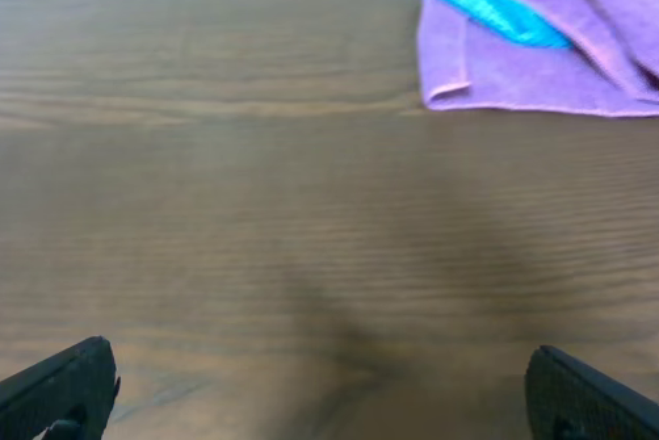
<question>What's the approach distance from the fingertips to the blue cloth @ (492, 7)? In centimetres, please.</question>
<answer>31.0 cm.</answer>
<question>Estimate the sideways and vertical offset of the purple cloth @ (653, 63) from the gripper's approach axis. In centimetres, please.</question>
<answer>22.4 cm right and 4.9 cm up.</answer>
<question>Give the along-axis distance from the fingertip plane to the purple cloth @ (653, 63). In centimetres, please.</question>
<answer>23.1 cm.</answer>
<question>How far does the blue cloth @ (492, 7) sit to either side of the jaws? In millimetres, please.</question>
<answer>139 mm right.</answer>
